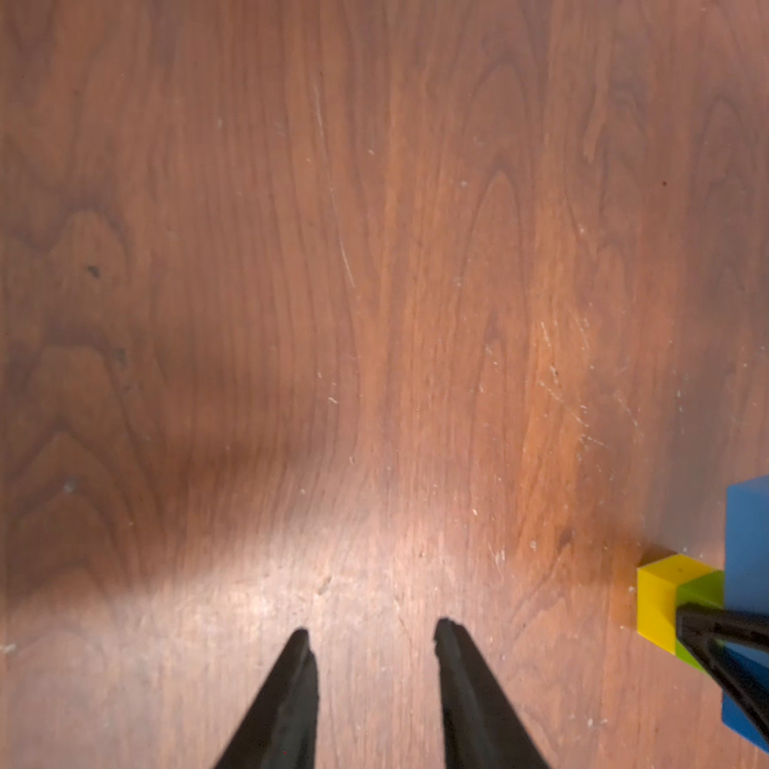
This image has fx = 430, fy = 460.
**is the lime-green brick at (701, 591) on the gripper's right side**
yep

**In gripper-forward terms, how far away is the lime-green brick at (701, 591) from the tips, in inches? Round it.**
around 3 inches

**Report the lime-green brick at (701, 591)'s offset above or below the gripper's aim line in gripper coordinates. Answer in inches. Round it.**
down: 3 inches

